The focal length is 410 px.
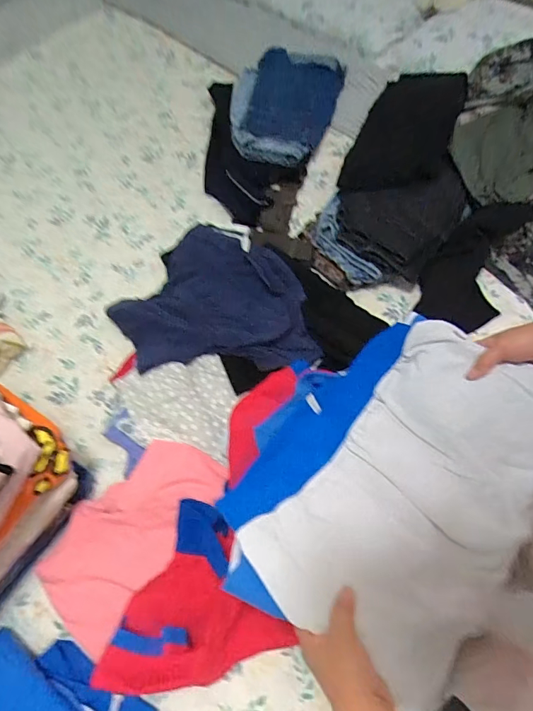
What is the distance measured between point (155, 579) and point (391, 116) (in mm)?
1094

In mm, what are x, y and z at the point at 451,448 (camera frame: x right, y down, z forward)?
(252, 127, 563)

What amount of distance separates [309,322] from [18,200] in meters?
0.811

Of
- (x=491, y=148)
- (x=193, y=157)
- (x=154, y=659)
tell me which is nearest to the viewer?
(x=154, y=659)

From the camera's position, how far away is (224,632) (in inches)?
23.72

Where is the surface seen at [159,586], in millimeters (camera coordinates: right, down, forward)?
(-166, 357, 639)

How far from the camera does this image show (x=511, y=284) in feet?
2.782

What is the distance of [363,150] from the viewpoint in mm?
982

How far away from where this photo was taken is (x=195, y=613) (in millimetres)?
616

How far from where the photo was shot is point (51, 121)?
1.133 m

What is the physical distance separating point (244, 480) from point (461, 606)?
0.294m

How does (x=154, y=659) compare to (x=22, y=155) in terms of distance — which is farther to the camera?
(x=22, y=155)

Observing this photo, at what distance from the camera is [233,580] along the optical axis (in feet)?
1.582

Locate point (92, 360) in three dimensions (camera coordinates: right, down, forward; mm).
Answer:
(-355, 11, 845)

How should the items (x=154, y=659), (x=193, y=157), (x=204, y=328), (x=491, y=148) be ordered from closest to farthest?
(x=154, y=659) < (x=204, y=328) < (x=491, y=148) < (x=193, y=157)

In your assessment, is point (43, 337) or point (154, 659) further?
point (43, 337)

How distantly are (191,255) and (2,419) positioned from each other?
18.99 inches

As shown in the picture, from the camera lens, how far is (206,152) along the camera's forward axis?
3.454ft

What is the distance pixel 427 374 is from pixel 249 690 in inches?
21.15

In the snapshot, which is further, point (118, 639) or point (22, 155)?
point (22, 155)

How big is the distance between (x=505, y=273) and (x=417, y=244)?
213mm

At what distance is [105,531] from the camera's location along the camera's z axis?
68.3cm

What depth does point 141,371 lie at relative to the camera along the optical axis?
782mm
